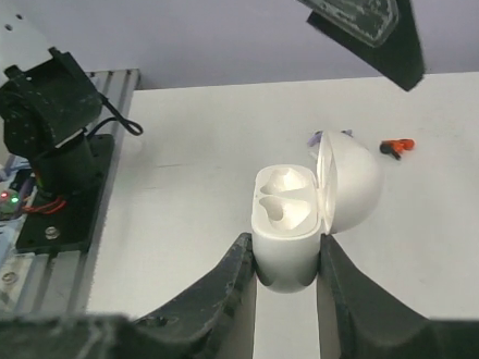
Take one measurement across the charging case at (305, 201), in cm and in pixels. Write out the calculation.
Actual span ≈ 4.8 cm
Opposite edges: (255, 261), (357, 142)
Span in the image = √((357 - 255)² + (261 - 142)²) = 157 px
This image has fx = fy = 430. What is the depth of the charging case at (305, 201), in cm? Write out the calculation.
Depth = focal length · actual span / span in the image = 430 · 4.8 / 157 = 13.1 cm
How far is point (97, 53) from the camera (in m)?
0.697
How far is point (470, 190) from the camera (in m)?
0.500
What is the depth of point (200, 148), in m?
0.550
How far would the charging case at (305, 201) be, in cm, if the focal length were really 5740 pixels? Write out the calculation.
Depth = focal length · actual span / span in the image = 5740 · 4.8 / 157 = 175.5 cm
